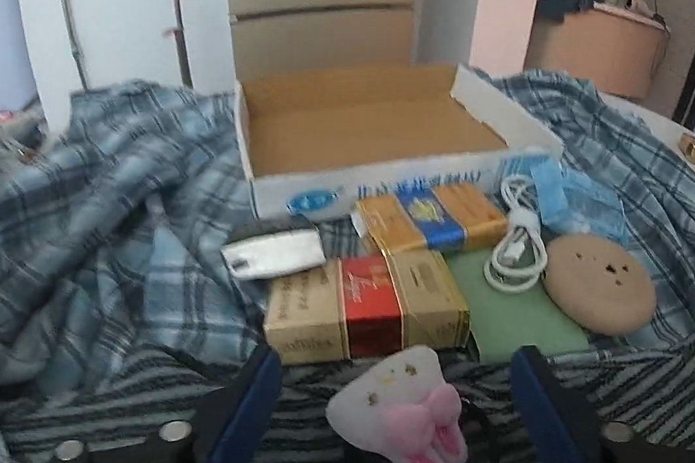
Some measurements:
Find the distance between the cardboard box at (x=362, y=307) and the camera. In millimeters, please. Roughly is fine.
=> 177
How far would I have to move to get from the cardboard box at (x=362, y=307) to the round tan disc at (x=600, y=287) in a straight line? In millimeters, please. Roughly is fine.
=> 140
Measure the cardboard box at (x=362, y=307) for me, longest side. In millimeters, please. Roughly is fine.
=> 91
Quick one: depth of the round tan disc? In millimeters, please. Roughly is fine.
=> 213
